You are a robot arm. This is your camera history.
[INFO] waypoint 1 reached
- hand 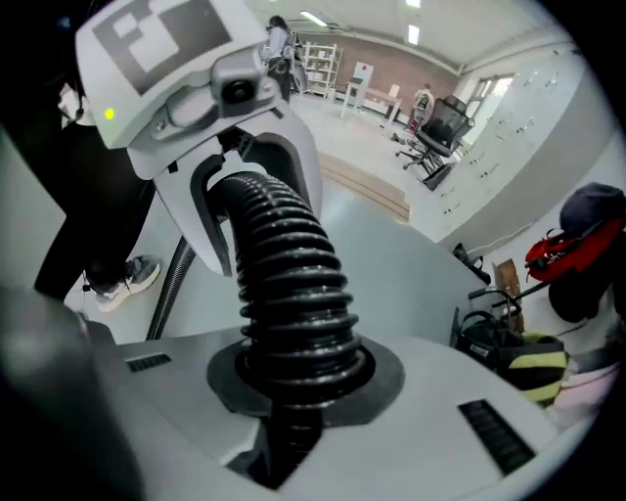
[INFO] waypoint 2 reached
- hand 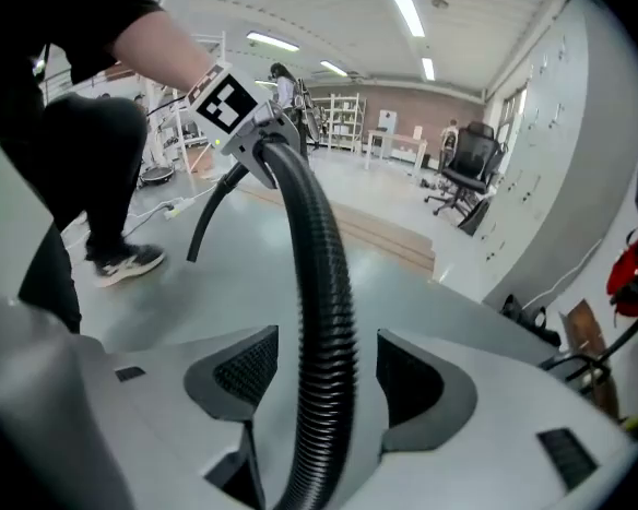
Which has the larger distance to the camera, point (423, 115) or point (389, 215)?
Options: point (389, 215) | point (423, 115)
point (423, 115)
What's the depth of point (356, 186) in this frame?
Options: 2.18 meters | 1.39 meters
2.18 meters
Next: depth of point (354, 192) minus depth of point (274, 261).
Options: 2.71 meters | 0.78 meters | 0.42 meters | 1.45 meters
1.45 meters
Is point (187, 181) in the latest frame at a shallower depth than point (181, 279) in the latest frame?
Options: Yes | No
No
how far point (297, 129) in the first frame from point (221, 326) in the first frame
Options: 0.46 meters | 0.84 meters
0.46 meters
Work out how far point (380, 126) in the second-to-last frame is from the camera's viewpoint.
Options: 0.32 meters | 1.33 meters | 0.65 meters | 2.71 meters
2.71 meters
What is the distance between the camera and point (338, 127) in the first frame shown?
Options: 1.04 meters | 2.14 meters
2.14 meters
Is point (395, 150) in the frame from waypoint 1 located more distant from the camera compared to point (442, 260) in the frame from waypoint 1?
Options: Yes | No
Yes
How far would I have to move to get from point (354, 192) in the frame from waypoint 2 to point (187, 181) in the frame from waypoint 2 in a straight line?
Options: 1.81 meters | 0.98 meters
1.81 meters
